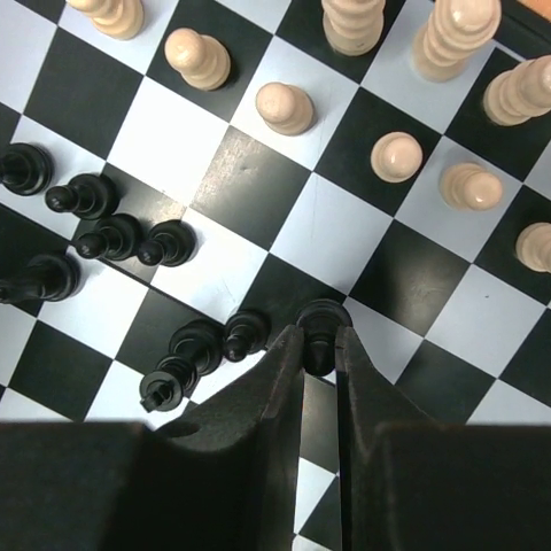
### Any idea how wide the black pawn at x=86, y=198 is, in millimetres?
15 mm

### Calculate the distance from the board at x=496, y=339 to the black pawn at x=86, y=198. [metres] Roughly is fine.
0.15 m

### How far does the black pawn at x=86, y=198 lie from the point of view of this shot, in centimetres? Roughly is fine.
16 cm

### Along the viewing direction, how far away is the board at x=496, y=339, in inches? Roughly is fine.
7 in

